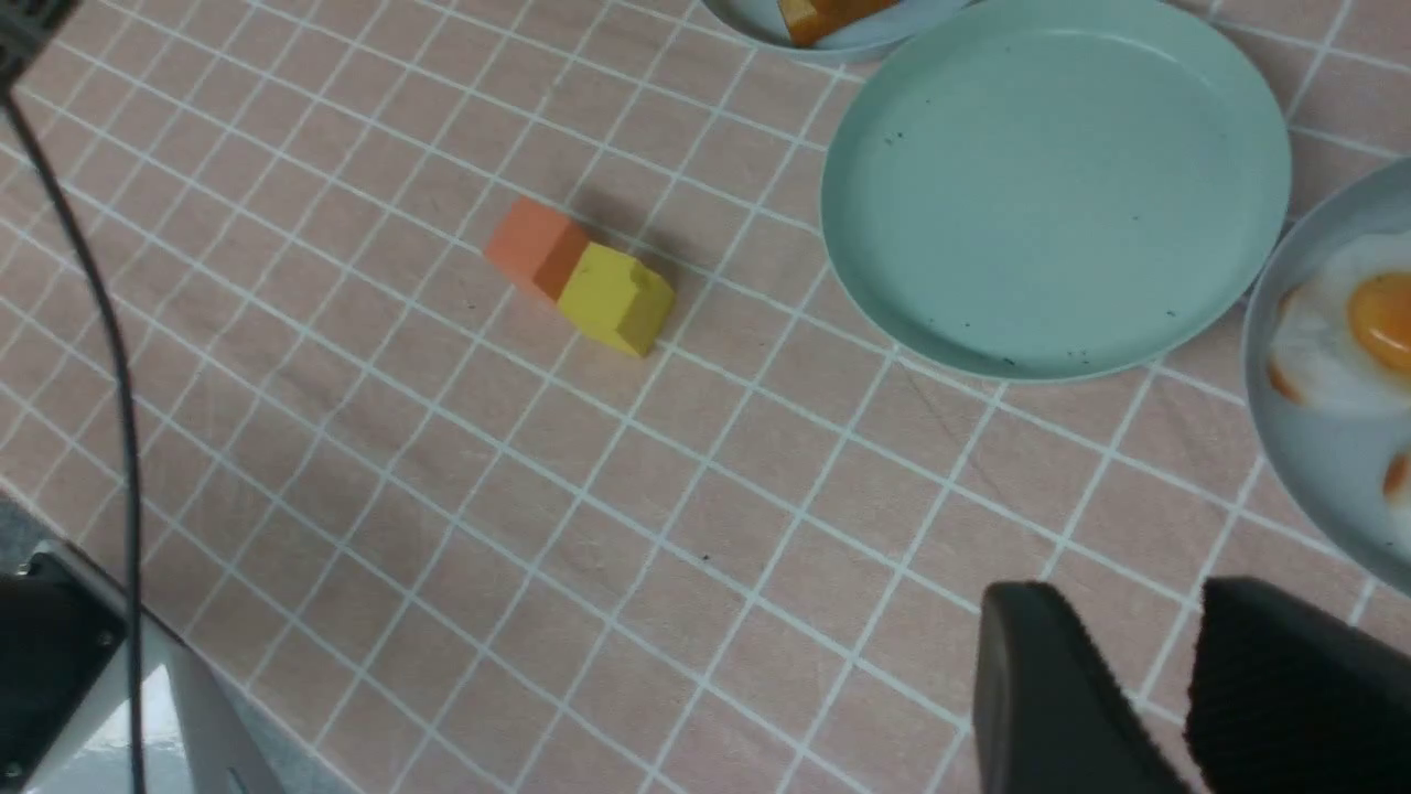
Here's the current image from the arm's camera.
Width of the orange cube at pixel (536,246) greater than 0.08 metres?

No.

